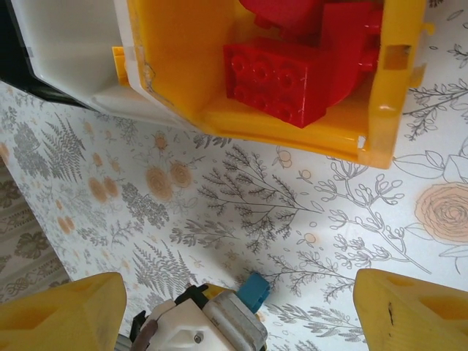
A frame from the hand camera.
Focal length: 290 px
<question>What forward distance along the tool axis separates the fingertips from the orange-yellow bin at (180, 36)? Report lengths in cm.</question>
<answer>9.9</answer>
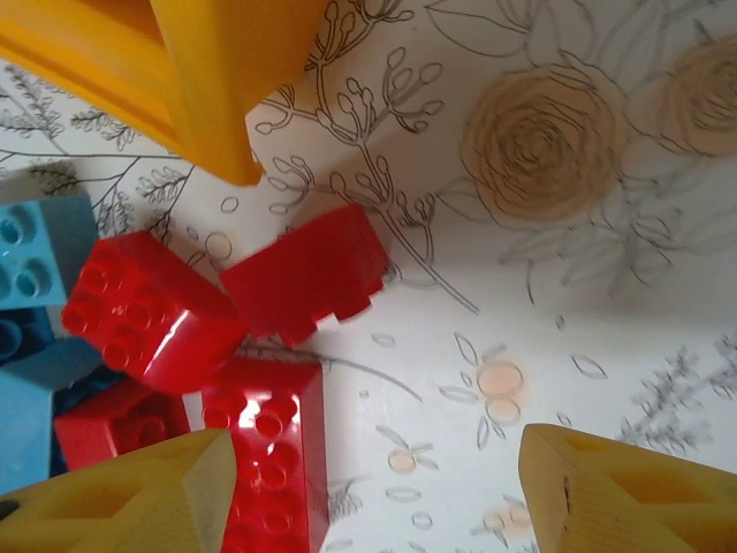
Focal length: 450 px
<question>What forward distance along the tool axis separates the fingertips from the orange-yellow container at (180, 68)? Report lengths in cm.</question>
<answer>1.1</answer>
